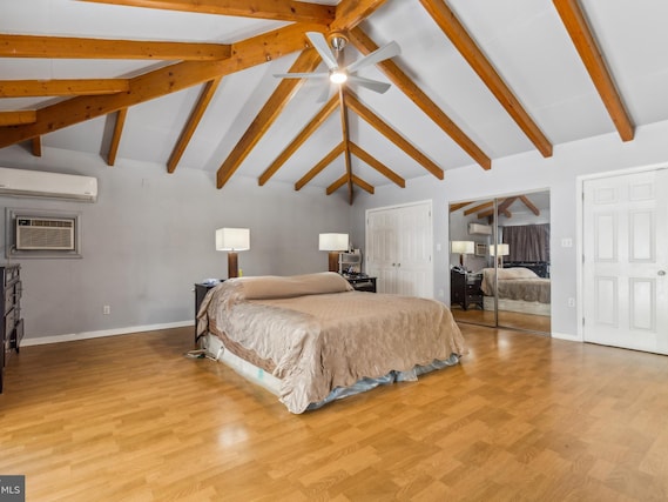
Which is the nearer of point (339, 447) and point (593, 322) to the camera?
point (339, 447)

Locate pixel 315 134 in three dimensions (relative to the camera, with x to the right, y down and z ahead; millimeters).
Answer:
(-292, -1762, 5395)

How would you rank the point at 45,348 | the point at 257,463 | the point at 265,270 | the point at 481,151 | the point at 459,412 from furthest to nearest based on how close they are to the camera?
the point at 265,270 > the point at 481,151 > the point at 45,348 > the point at 459,412 > the point at 257,463

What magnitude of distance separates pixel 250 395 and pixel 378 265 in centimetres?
477

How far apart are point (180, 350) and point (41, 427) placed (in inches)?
73.3

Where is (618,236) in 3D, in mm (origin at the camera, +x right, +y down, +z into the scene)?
(3331, -165, 4333)

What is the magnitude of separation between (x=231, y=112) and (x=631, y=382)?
16.2 ft

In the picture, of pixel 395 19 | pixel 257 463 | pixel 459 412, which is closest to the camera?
pixel 257 463

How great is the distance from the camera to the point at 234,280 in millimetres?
3654

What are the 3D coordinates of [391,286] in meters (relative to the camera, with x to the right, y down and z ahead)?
(1.10, 0.68, 6.91)

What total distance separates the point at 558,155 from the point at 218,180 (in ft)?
16.2

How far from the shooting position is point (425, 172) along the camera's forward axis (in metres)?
6.23

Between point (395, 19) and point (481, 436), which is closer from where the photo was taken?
point (481, 436)

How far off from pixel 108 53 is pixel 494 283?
5371 mm

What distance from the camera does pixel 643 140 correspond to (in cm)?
415

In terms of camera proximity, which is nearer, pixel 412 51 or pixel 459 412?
pixel 459 412

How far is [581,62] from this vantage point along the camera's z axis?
3.42 m

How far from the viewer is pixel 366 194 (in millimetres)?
7465

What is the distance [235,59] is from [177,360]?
9.98ft

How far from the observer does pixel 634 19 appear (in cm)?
295

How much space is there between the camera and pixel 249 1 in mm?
2582

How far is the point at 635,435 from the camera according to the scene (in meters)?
2.20

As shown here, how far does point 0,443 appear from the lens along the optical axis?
1.98 metres
